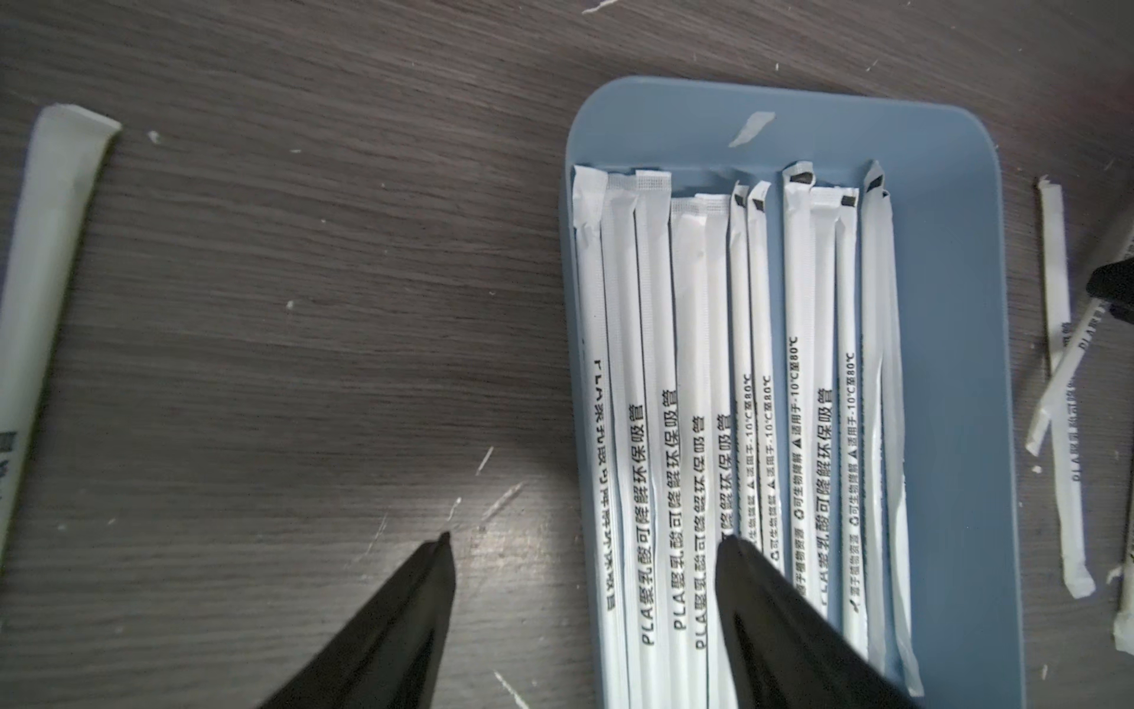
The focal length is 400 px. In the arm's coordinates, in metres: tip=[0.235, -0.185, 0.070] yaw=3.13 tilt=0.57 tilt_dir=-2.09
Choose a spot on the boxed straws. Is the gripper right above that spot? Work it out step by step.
Boxed straws: pixel (706, 367)
Spot straight below the gripper: (527, 488)
Gap right in the image ≈ 0.072 m
Gap up in the image ≈ 0.043 m
Image right, in the arm's axes = (cos(yaw), sin(yaw)) = (cos(3.13), sin(3.13)) = (-1.000, 0.012)
Image up, in the arm's axes = (-sin(yaw), cos(yaw)) = (-0.012, -1.000)
Move = gap right · image right + gap up · image up = 0.072 · (-1.000, 0.012) + 0.043 · (-0.012, -1.000) = (-0.073, -0.042) m
Goal = tip + move = (0.235, -0.185) + (-0.073, -0.042) = (0.162, -0.227) m
Distance to move = √((-0.073)² + (-0.042)²) = 0.084 m
Lined up (within 0.02 m)? 0.084 ≥ 0.02, so no
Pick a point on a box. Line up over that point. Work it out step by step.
Box: pixel (957, 367)
Spot straight below the gripper: (527, 488)
Gap right in the image ≈ 0.194 m
Gap up in the image ≈ 0.041 m
Image right, in the arm's axes = (cos(yaw), sin(yaw)) = (cos(3.13), sin(3.13)) = (-1.000, 0.012)
Image up, in the arm's axes = (-sin(yaw), cos(yaw)) = (-0.012, -1.000)
Move = gap right · image right + gap up · image up = 0.194 · (-1.000, 0.012) + 0.041 · (-0.012, -1.000) = (-0.194, -0.039) m
Goal = tip + move = (0.235, -0.185) + (-0.194, -0.039) = (0.041, -0.224) m
Distance to move = √((-0.194)² + (-0.039)²) = 0.198 m
Lined up to begin with (within 0.02 m)? 0.198 ≥ 0.02, so no
